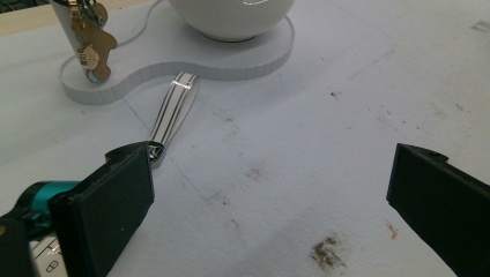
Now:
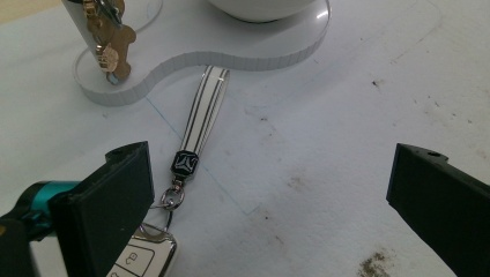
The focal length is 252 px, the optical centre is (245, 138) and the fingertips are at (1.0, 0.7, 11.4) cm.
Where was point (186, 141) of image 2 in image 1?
[154, 134]
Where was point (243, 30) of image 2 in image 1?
[215, 47]
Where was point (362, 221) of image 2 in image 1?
[316, 209]
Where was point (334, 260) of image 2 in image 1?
[287, 243]
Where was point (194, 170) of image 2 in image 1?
[159, 158]
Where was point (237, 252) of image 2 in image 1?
[193, 232]
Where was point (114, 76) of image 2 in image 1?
[94, 75]
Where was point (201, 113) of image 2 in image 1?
[169, 111]
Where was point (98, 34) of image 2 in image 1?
[81, 34]
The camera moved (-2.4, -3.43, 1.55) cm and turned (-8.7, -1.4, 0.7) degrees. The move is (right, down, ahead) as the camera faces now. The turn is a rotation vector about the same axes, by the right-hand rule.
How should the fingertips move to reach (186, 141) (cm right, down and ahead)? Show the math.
In image 1: (154, 134)
Lens distortion: small
Corrected for the turn = (154, 134) rotated by (8.7, 1.4, -0.7) degrees = (159, 97)
Parallax in y = 97 - 141 = -44 px
Pixels from centre = 97 - 138 = -41 px
Depth = (focal length * move down - pixels from centre * move ahead) / parallax = (252 * (-3.43) - (-41) * 1.55) / (-44) = (-864.36 - (-63.55)) / (-44) = -800.81 / (-44) = 18.2 cm
Right of the camera = (x - centre x) * depth / focal length = (186 - 245) * 18.2 / 252 = -4.3 cm
Down from the camera = (y - centre y) * depth / focal length = (141 - 138) * 18.2 / 252 = 0.2 cm
From the fingertips = (right, down, depth) - fingertips = (-4.3, 0.2, 18.2) - (1.0, 0.7, 11.4) = (-5.3, -0.5, 6.8) cm
Between the fingers? no
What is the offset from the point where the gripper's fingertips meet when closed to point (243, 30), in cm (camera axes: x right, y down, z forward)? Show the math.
In image 1: (215, 47)
Lens distortion: small
Corrected for the turn = (215, 47) rotated by (8.7, 1.4, -0.7) degrees = (218, 2)
Parallax in y = 2 - 30 = -28 px
Pixels from centre = 2 - 138 = -136 px
Depth = (focal length * move down - pixels from centre * move ahead) / parallax = (252 * (-3.43) - (-136) * 1.55) / (-28) = (-864.36 - (-210.8)) / (-28) = -653.56 / (-28) = 23.3 cm
Right of the camera = (x - centre x) * depth / focal length = (243 - 245) * 23.3 / 252 = -0.2 cm
Down from the camera = (y - centre y) * depth / focal length = (30 - 138) * 23.3 / 252 = -10.0 cm
From the fingertips = (right, down, depth) - fingertips = (-0.2, -10.0, 23.3) - (1.0, 0.7, 11.4) = (-1.2, -10.7, 11.9) cm
Between the fingers? no
